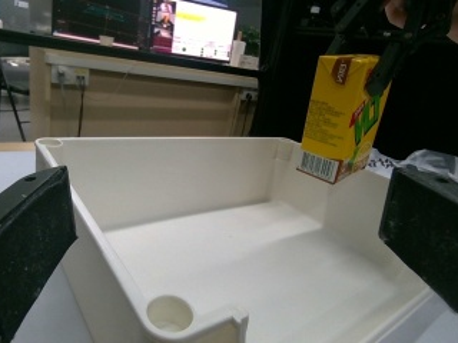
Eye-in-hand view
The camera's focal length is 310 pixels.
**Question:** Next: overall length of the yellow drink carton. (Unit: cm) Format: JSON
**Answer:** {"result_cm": 10.8}

